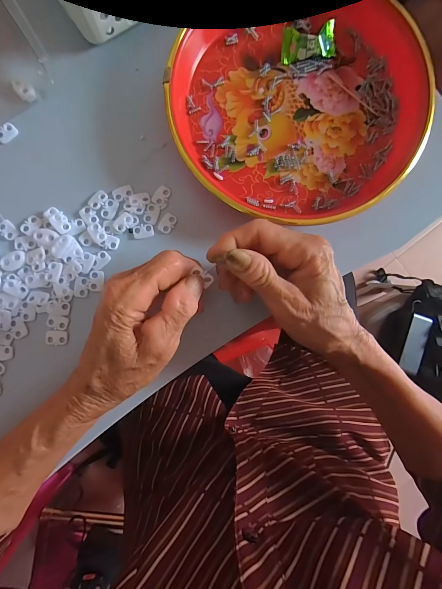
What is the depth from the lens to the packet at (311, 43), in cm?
25.8
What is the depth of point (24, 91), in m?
0.256
